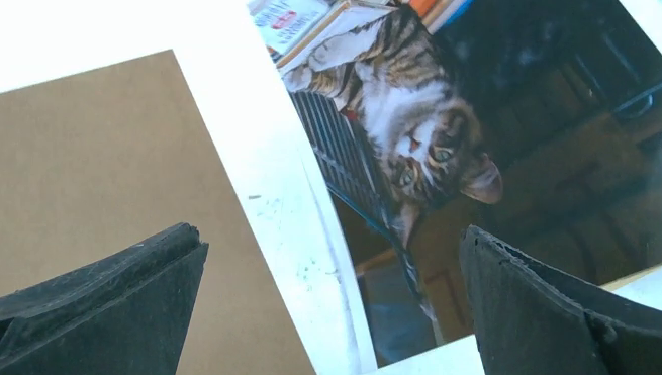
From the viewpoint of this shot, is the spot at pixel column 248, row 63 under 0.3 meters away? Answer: No.
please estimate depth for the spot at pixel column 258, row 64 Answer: 0.470 meters.
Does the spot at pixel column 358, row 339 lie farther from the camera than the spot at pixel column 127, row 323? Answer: Yes.
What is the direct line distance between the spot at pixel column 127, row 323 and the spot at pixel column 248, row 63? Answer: 0.405 meters.
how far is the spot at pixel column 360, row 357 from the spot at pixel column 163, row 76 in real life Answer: 0.334 meters.
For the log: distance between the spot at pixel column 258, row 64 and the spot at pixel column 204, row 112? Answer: 0.081 meters.
